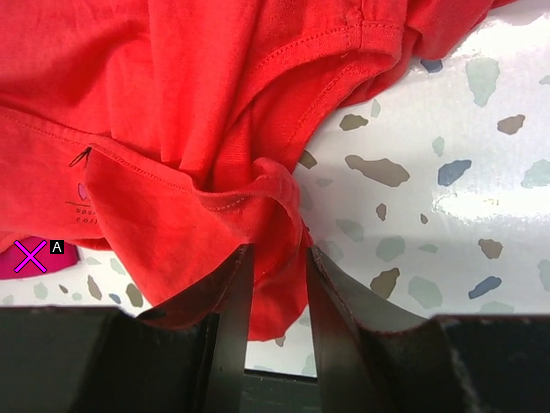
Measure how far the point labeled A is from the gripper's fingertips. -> The point labeled A sits 225 millimeters from the gripper's fingertips.
